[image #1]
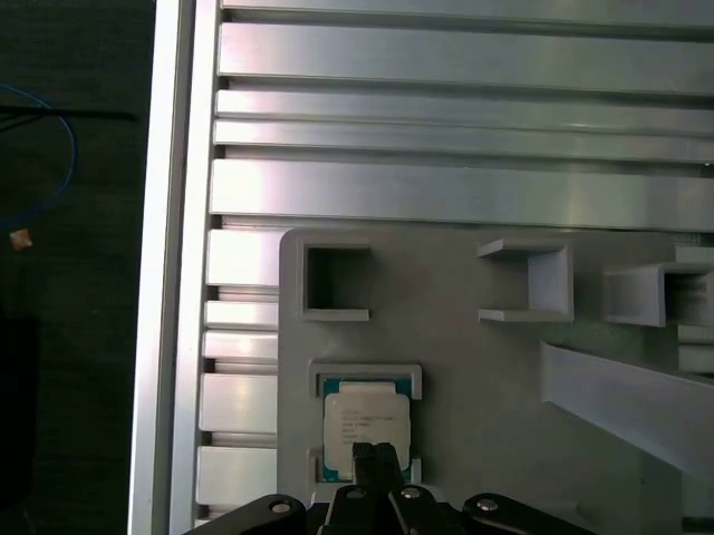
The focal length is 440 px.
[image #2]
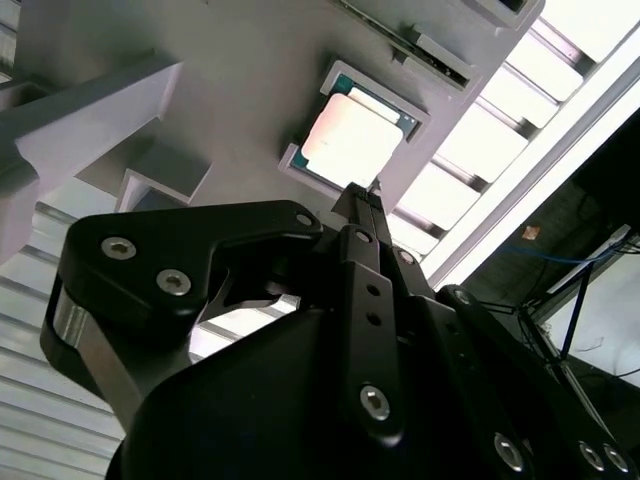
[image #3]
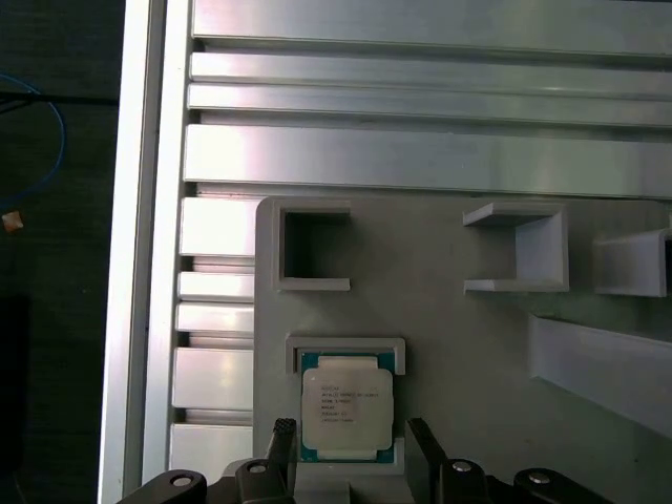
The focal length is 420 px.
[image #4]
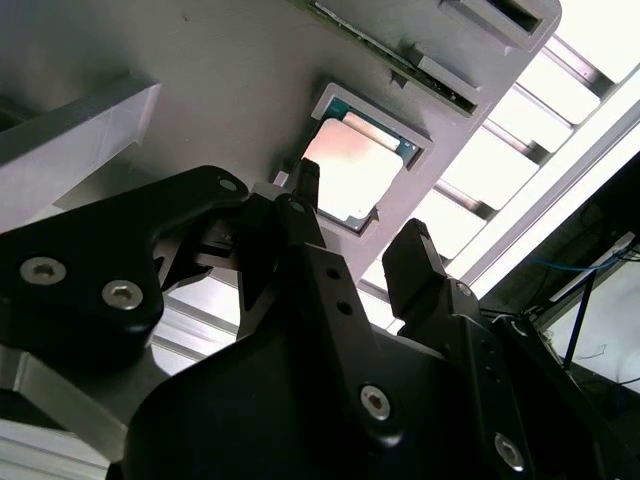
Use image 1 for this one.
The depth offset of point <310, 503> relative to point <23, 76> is -0.899 metres.
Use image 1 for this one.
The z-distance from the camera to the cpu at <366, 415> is 0.220 metres.
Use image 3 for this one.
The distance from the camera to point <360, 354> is 0.201 metres.
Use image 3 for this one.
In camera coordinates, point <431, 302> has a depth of 0.213 metres.
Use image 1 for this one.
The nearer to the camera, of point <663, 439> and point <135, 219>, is point <663, 439>.
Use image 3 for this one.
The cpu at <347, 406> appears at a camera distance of 0.195 metres.
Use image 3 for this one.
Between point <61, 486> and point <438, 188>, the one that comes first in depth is point <438, 188>.
